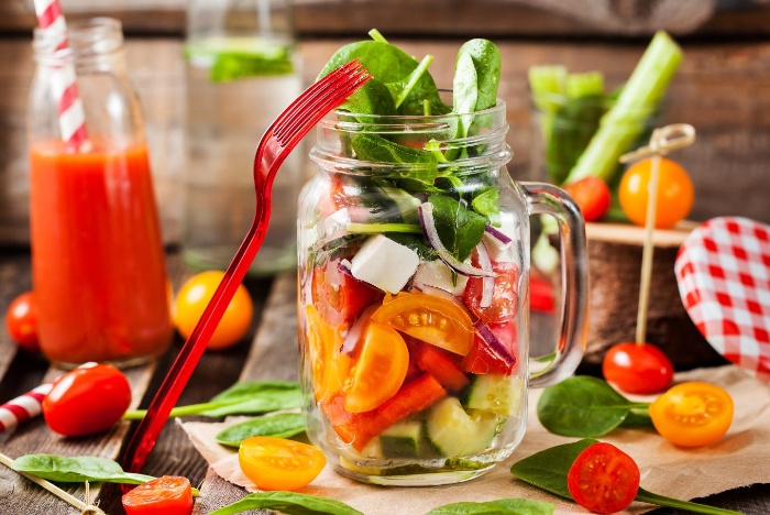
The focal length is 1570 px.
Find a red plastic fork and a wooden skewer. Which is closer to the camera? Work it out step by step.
Red plastic fork: at (249, 249), depth ~ 55.4 cm
Wooden skewer: at (656, 152), depth ~ 65.8 cm
Depths: 55.4 < 65.8
Closer to the camera: red plastic fork
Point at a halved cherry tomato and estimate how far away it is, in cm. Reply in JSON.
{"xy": [428, 320], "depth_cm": 52.8}
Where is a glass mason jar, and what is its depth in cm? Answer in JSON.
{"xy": [424, 297], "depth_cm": 52.8}
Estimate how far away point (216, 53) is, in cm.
80.5
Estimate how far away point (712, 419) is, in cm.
58.4
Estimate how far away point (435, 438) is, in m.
0.537
